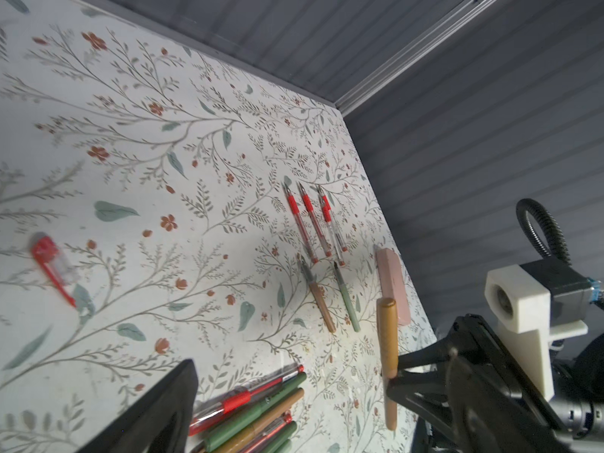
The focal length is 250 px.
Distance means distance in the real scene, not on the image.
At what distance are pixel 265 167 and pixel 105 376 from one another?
0.304 m

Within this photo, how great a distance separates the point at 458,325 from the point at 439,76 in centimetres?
67.4

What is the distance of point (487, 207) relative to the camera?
0.643 meters

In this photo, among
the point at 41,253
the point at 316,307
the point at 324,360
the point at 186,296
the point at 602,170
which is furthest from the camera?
the point at 602,170

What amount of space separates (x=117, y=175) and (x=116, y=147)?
28 millimetres

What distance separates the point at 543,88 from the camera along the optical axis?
54.4cm

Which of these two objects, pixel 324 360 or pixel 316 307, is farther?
pixel 316 307

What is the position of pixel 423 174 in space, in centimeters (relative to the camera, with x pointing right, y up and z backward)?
(35.8, 14.2, -72.1)

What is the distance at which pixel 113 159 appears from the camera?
255 millimetres

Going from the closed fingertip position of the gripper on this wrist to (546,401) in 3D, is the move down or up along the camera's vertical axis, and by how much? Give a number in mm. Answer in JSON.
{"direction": "down", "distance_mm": 64}

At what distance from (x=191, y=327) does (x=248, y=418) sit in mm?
99

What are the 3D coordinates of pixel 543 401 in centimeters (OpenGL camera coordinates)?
(16.8, -11.4, -16.4)

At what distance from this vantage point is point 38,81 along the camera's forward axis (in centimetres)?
23.2

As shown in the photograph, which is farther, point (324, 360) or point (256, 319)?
point (324, 360)

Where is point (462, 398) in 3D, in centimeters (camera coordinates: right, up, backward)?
(5.4, -5.4, -8.1)

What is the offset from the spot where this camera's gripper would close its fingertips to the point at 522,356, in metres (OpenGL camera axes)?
(0.158, -0.041, -0.083)

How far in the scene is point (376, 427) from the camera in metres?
0.397

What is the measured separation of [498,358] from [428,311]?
65.3 centimetres

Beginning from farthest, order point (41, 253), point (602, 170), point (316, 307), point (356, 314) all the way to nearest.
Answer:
point (602, 170), point (356, 314), point (316, 307), point (41, 253)

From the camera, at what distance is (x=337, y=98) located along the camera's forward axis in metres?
0.792

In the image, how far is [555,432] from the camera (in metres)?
0.158

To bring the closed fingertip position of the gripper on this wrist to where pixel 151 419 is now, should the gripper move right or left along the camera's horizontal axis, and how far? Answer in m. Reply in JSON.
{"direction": "left", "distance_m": 0.048}

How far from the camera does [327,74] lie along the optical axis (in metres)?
0.655

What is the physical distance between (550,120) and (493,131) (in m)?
0.110

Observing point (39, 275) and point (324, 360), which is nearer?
point (39, 275)

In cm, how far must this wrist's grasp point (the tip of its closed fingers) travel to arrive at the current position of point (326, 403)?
30.2

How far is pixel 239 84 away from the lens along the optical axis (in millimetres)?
437
